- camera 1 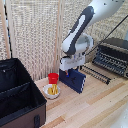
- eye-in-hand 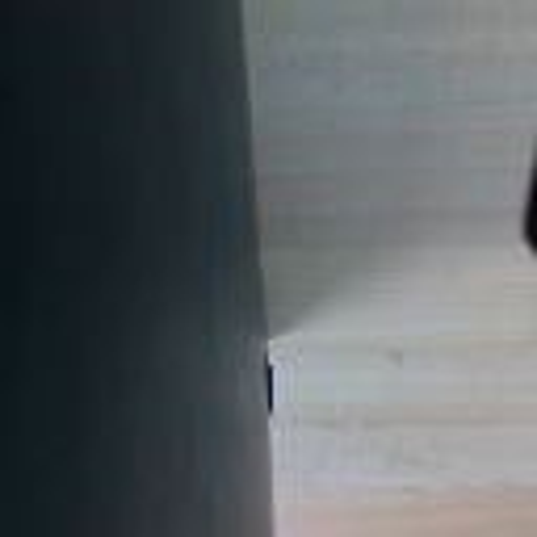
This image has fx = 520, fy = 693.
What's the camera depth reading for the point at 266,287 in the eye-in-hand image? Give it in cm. 20.0 centimeters.
